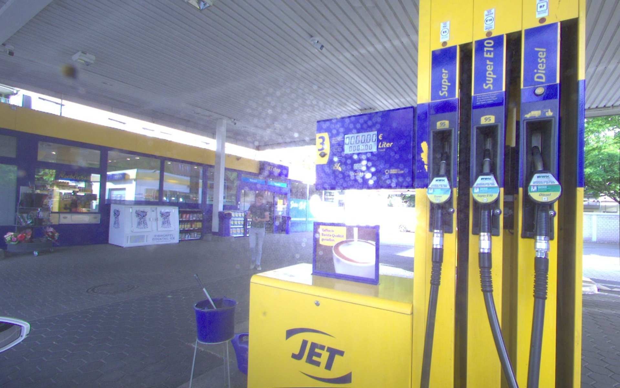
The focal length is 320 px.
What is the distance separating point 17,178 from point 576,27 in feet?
35.9

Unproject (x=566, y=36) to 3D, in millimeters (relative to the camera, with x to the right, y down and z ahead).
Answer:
(913, -562, 1132)

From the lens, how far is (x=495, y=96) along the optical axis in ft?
3.43

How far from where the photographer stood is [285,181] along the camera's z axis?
1769 cm

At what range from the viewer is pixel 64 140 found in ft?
29.1

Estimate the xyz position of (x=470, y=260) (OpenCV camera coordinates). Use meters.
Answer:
(3.75, 1.35, 7.39)

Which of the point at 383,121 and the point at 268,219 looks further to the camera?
the point at 268,219

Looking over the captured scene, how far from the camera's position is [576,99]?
1137 mm

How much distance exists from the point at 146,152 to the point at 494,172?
1148 cm

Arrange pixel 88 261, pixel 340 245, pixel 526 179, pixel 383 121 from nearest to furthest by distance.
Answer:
pixel 526 179, pixel 383 121, pixel 88 261, pixel 340 245

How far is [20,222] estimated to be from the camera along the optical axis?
740cm

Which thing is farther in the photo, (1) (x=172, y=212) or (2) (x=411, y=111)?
(1) (x=172, y=212)

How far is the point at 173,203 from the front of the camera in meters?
11.7

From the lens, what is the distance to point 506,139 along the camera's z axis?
1123 millimetres

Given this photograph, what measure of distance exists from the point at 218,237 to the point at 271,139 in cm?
599

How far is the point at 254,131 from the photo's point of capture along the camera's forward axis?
46.9ft

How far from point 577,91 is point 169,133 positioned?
2231 inches

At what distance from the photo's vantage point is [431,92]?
141 centimetres

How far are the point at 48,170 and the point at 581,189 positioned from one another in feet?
36.5

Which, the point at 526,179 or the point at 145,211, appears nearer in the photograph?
the point at 526,179

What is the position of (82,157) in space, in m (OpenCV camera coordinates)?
(-8.81, -1.56, 12.26)

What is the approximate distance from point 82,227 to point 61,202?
9.73ft

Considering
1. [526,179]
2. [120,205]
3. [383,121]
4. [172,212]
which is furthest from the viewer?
[172,212]
